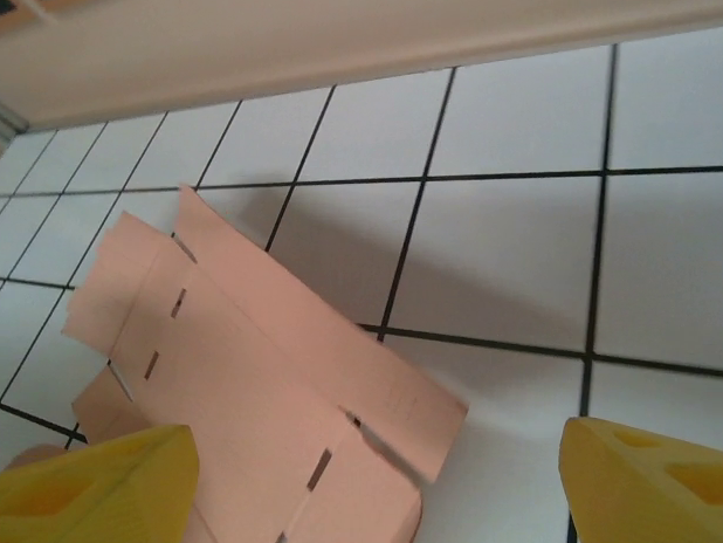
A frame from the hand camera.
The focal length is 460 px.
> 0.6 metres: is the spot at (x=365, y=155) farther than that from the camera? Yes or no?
No
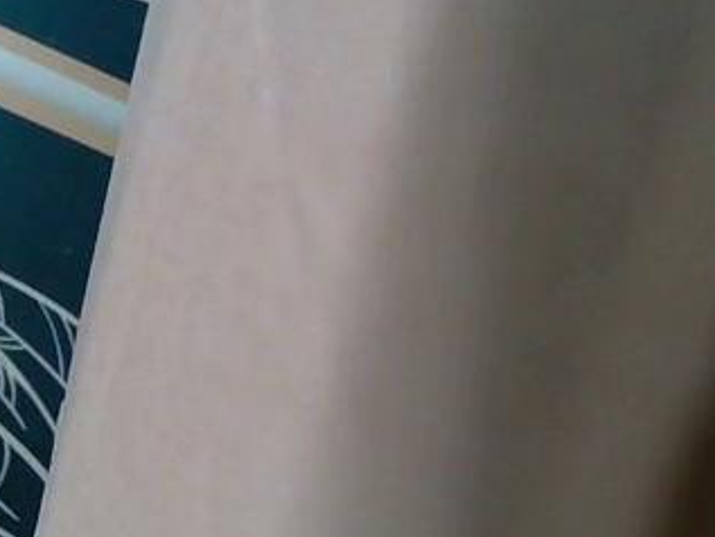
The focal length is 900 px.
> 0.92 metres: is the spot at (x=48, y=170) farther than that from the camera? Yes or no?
No
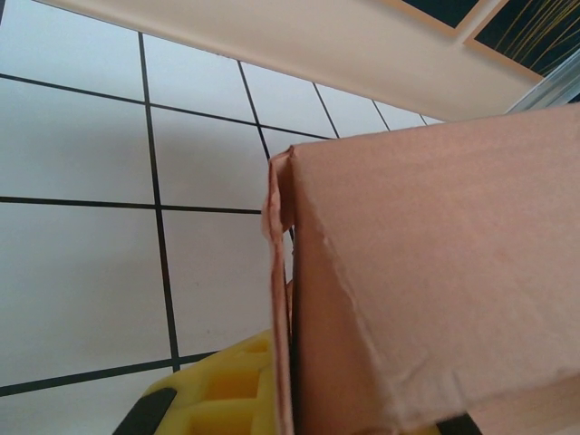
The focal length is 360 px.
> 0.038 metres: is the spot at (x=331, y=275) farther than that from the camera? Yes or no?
Yes
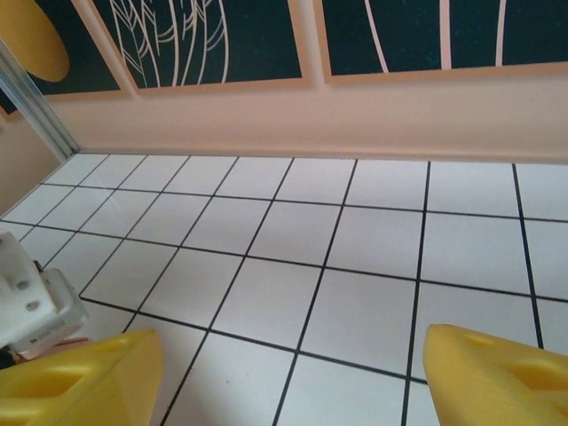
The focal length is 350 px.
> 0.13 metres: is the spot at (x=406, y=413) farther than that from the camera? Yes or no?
Yes
